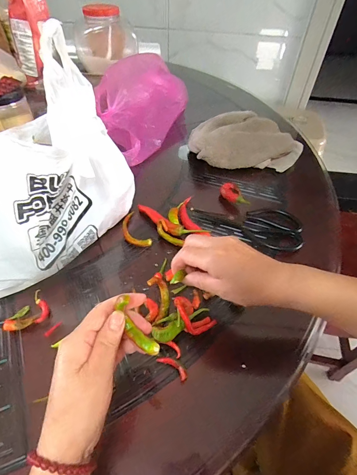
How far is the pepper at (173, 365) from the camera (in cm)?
32.7
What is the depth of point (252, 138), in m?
0.571
